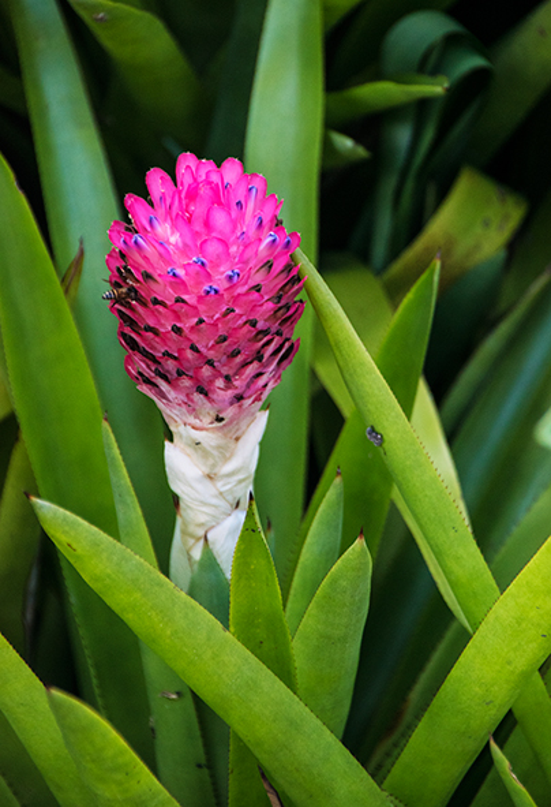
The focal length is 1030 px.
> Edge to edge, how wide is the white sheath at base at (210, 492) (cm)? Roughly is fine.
4 centimeters
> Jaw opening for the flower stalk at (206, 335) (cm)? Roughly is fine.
8 centimeters
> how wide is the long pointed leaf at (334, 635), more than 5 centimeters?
no
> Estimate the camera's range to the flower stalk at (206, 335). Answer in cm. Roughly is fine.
47 centimeters
